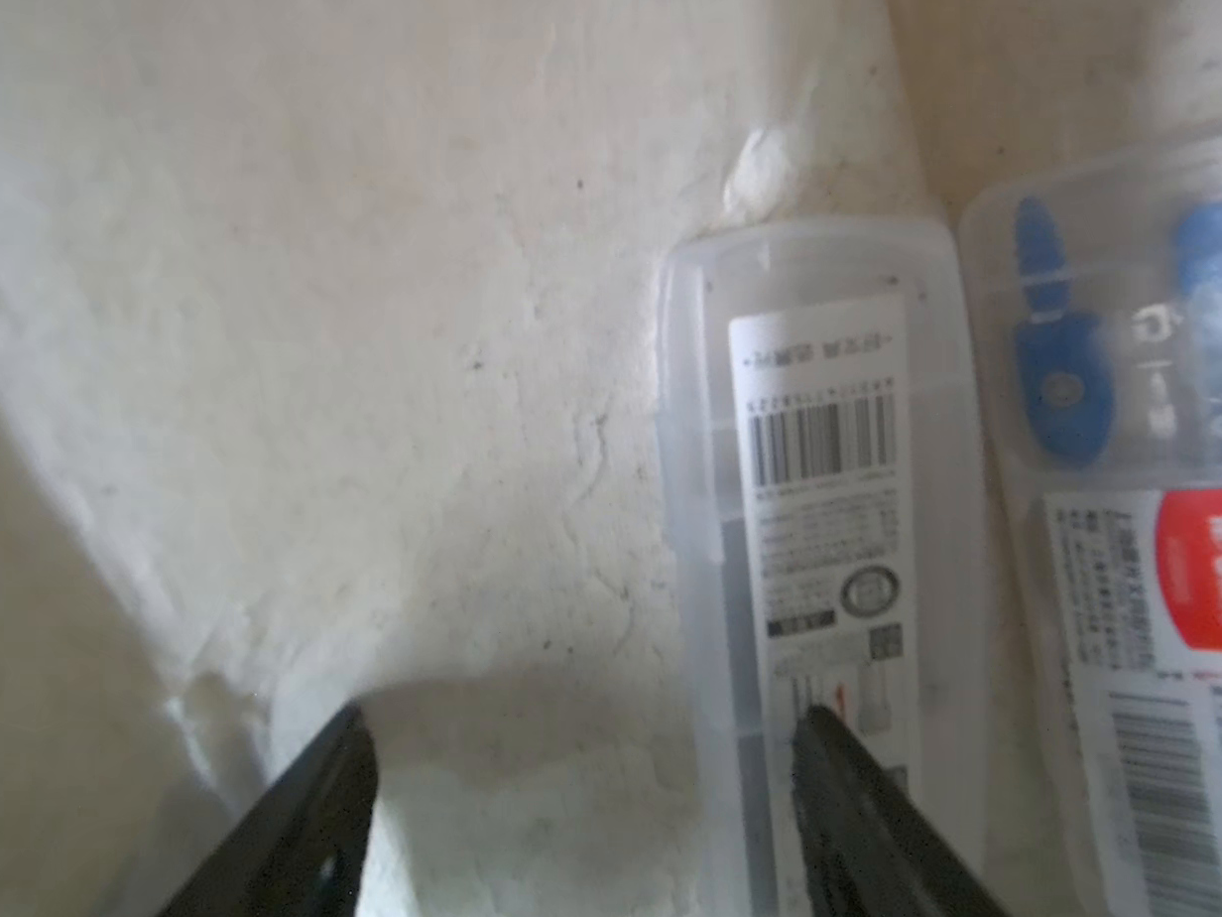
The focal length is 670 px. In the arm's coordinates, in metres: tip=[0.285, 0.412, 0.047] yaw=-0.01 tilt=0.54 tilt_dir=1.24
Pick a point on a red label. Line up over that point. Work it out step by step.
Red label: at (1218, 555)
Where the gripper would land: (584, 744)
Offset right in the picture: about 0.080 m
Offset up in the picture: about 0.030 m
Picture right, in the arm's axes = (cos(yaw), sin(yaw)) = (cos(-0.01), sin(-0.01)) = (1.000, -0.010)
Picture up, in the arm's axes = (-sin(yaw), cos(yaw)) = (0.010, 1.000)
Move = offset right * picture right + offset up * picture up = 0.080 * (1.000, -0.010) + 0.030 * (0.010, 1.000) = (0.080, 0.029) m
New position = tip + move = (0.285, 0.412) + (0.080, 0.029) = (0.365, 0.441) m
Length of the move = sqrt(0.080^2 + 0.029^2) = 0.085 m
Already lined up (within 0.02 m)? 0.085 >= 0.02, so no
